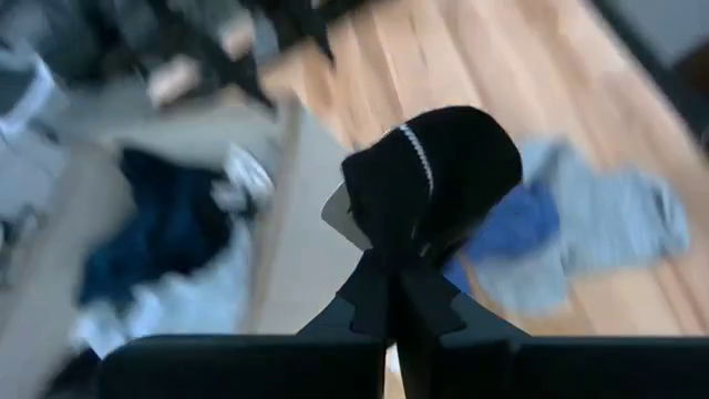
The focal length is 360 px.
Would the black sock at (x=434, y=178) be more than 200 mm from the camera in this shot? No
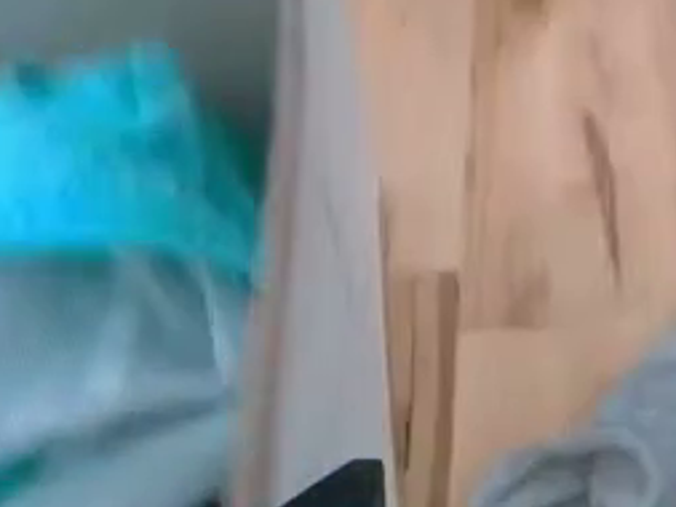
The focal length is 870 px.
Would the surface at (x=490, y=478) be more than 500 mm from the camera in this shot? No
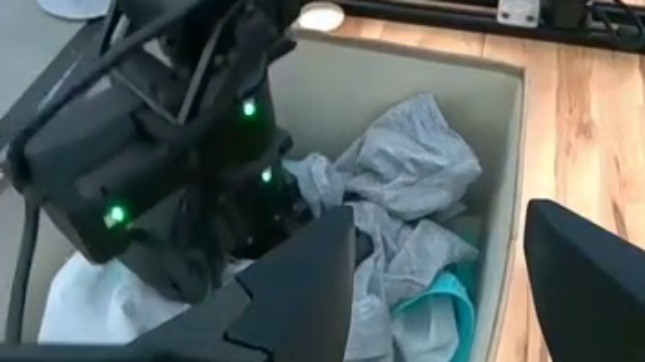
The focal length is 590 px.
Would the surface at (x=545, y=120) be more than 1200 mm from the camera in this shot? No
